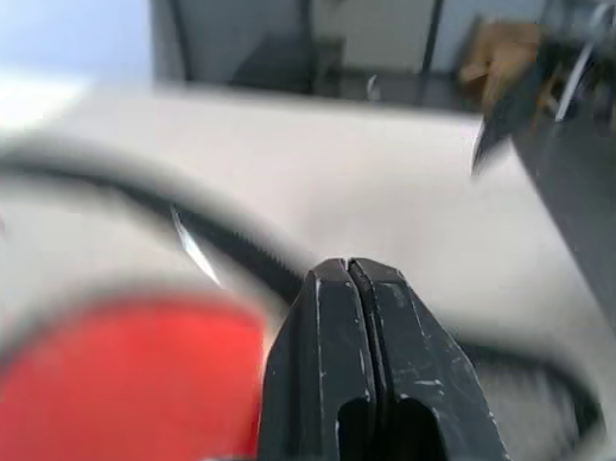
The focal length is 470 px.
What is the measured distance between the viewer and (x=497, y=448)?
0.196ft

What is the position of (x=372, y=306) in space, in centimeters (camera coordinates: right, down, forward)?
(1.0, 1.2, 7.4)

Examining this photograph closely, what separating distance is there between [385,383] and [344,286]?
0.020 metres

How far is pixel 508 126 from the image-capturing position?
0.212 meters

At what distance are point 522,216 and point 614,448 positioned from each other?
25.7cm

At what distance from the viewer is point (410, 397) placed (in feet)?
0.197

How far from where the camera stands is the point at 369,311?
7.4 centimetres

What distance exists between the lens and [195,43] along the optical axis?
960 mm

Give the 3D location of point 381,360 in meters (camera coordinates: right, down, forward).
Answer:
(0.010, 0.018, 0.065)

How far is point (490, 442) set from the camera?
0.196ft

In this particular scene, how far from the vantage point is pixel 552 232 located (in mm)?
455

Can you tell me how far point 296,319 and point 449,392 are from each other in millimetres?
26

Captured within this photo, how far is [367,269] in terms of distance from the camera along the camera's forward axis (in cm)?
8.6

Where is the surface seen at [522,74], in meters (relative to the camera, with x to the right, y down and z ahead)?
(0.100, -0.073, 0.217)

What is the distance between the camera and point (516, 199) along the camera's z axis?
503 millimetres

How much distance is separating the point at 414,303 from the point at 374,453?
0.024m
